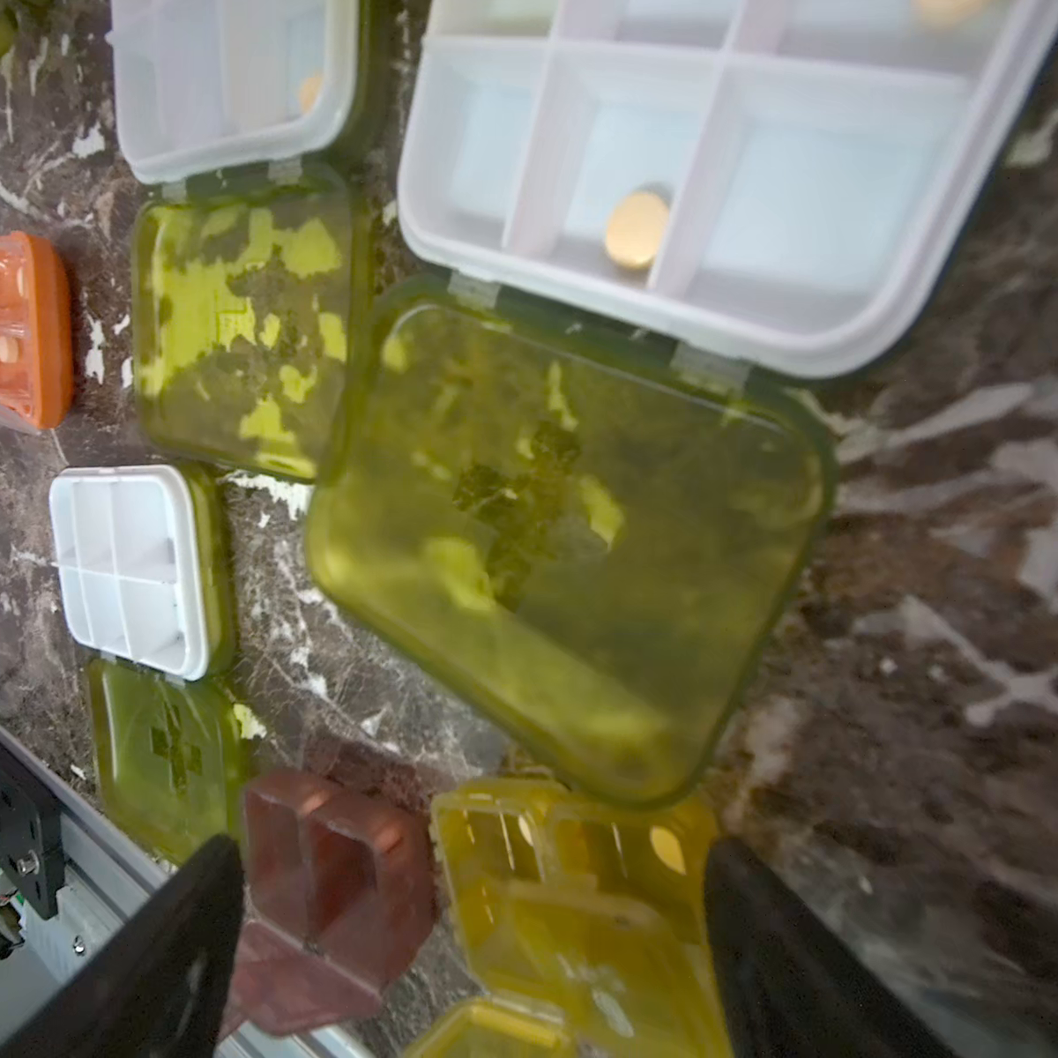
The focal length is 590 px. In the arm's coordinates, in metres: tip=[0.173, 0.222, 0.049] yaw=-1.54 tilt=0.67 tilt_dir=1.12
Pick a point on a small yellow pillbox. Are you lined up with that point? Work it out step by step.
Small yellow pillbox: at (581, 896)
Going straight down, the gripper lands at: (555, 779)
Gap right in the image ≈ 0.010 m
Gap up in the image ≈ -0.015 m
Image right, in the arm's axes = (cos(yaw), sin(yaw)) = (cos(-1.54), sin(-1.54)) = (0.031, -1.000)
Image up, in the arm's axes = (-sin(yaw), cos(yaw)) = (1.000, 0.031)
Move = gap right * image right + gap up * image up = 0.010 * (0.031, -1.000) + (-0.015) * (1.000, 0.031) = (-0.015, -0.010) m
Target = tip + move = (0.173, 0.222) + (-0.015, -0.010) = (0.158, 0.212) m
Length of the move = sqrt((-0.015)^2 + (-0.010)^2) = 0.018 m
Lined up (within 0.02 m)? 0.018 < 0.02, so yes
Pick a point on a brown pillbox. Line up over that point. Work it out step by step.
Brown pillbox: at (340, 880)
Going straight down, the gripper lands at: (555, 779)
Gap right in the image ≈ -0.065 m
Gap up in the image ≈ -0.051 m
Image right, in the arm's axes = (cos(yaw), sin(yaw)) = (cos(-1.54), sin(-1.54)) = (0.031, -1.000)
Image up, in the arm's axes = (-sin(yaw), cos(yaw)) = (1.000, 0.031)
Move = gap right * image right + gap up * image up = -0.065 * (0.031, -1.000) + (-0.051) * (1.000, 0.031) = (-0.053, 0.063) m
Target = tip + move = (0.173, 0.222) + (-0.053, 0.063) = (0.120, 0.285) m
Length of the move = sqrt((-0.053)^2 + 0.063^2) = 0.082 m
Lined up before moving (within 0.02 m)? 0.082 >= 0.02, so no
